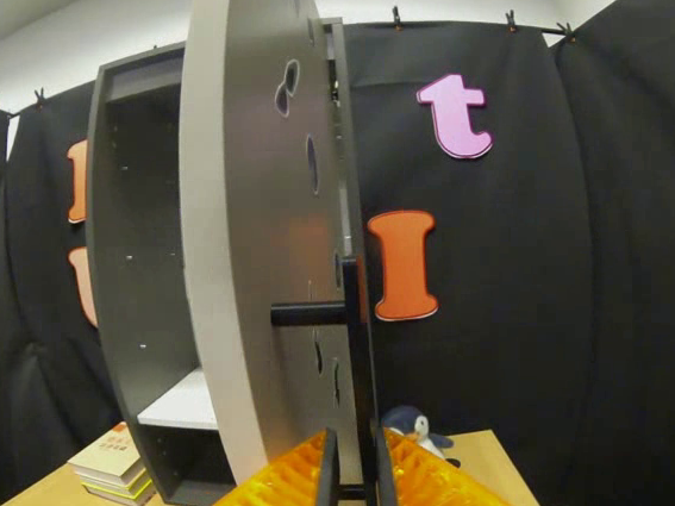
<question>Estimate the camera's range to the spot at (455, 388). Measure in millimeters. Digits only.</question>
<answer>926</answer>
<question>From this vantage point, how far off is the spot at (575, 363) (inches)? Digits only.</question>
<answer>34.9</answer>
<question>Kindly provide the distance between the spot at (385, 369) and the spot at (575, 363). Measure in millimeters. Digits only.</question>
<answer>535</answer>
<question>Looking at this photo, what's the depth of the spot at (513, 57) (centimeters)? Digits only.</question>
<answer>93.6</answer>
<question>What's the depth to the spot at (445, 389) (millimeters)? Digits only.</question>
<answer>928</answer>
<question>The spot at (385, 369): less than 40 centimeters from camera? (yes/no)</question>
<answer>No</answer>
